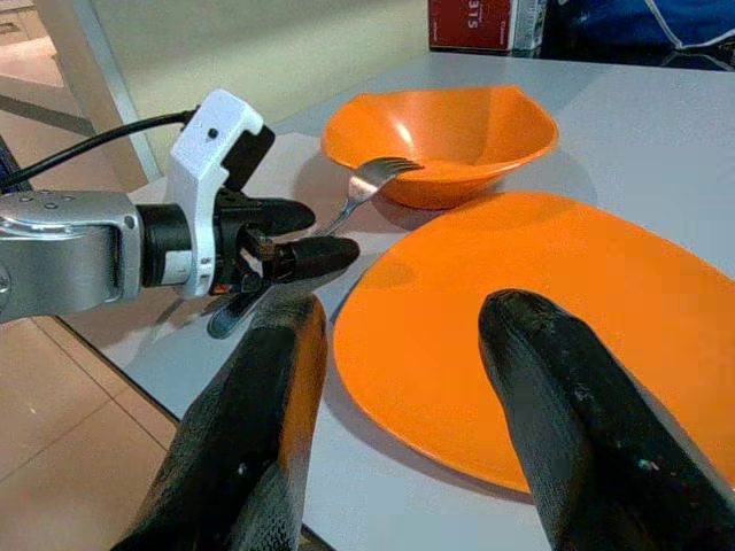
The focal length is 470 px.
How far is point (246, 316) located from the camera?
0.913 ft

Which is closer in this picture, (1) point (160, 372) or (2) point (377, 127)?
(1) point (160, 372)

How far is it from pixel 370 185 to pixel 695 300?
196 millimetres

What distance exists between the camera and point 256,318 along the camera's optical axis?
8.3cm

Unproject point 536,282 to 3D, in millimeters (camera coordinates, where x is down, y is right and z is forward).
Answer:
(8, 102, 277)

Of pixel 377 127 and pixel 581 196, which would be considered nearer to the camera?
pixel 581 196

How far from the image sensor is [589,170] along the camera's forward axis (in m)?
0.391

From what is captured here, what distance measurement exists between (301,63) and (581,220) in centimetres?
46.3

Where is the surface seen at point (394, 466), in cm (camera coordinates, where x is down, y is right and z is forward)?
(8.2, 1.2, 19.3)

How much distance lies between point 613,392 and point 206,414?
0.182ft

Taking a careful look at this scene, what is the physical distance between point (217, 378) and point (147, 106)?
1.639 feet

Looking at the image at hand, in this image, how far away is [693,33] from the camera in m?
0.655

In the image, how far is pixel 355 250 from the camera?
31.6 centimetres

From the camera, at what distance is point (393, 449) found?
7.82 inches

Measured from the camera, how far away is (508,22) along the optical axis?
0.739 metres

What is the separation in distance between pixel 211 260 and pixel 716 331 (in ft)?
0.850

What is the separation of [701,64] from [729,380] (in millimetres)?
623

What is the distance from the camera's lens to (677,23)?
2.155ft

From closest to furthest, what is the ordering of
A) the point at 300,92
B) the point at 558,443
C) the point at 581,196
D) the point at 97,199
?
the point at 558,443
the point at 97,199
the point at 581,196
the point at 300,92

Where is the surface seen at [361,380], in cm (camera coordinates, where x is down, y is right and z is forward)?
(5.4, -0.3, 22.4)

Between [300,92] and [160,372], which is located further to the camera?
[300,92]

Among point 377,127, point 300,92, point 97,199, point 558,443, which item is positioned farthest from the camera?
point 300,92

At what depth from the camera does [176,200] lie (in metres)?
0.255
